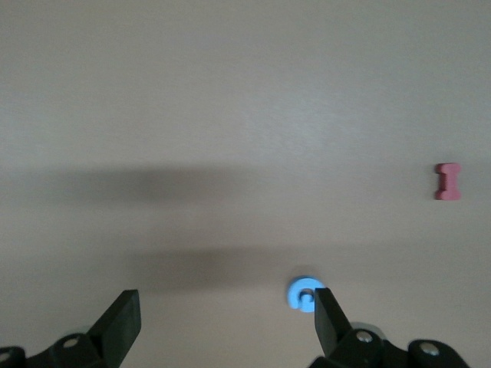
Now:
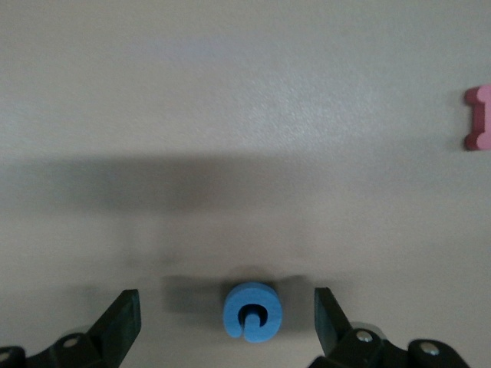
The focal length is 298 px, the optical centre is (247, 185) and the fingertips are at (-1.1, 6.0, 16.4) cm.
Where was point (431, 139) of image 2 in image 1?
[412, 189]
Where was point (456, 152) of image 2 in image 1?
[429, 200]
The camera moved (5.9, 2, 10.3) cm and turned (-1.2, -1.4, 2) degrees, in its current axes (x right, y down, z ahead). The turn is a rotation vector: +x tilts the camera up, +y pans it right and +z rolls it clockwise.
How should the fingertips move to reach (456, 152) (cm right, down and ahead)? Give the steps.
In image 1: (429, 200)
Lens distortion: small
Without the rotation = (429, 200) rotated by (1.2, 1.4, -2) degrees = (439, 187)
Disparity in y = 187 − 152 = 35 px
Pixels from centre = 187 − 185 = 2 px
Depth = (focal length × move down − pixels from centre × move ahead) ÷ disparity = (298 × 2 − 2 × 10.3) ÷ 35 = (596 − 20.6) ÷ 35 = 575.4 ÷ 35 = 16.4 cm
Right of the camera ≈ 11.7 cm
Down from the camera ≈ -1.8 cm
From the fingertips = (right, down, depth) − fingertips = (11.7, -1.8, 16.4) − (-1.1, 6.0, 16.4) = (12.8, -7.8, 0.0) cm
Between the fingers? no
